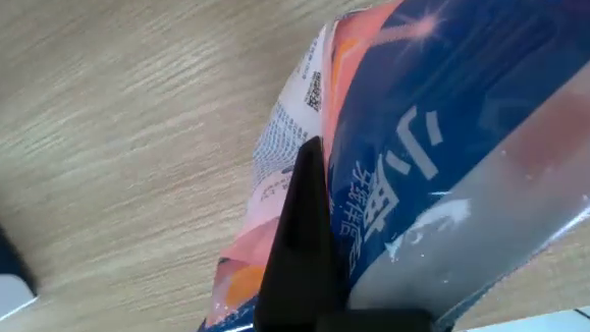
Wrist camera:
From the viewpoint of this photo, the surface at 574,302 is 20.7 cm away.
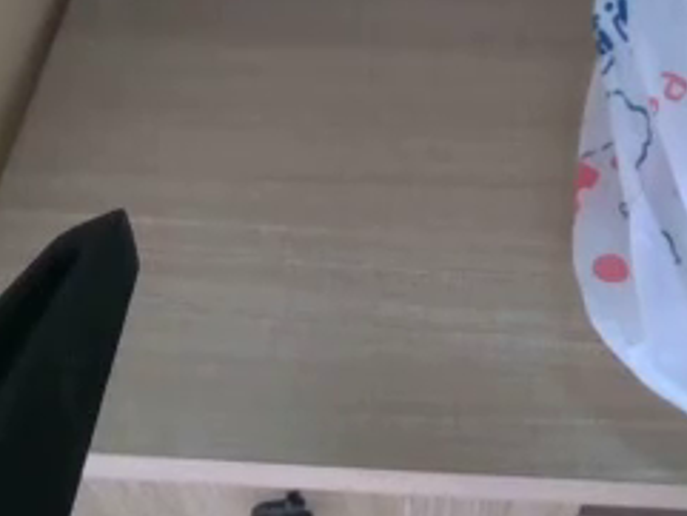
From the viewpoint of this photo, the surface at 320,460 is 41.3 cm away.
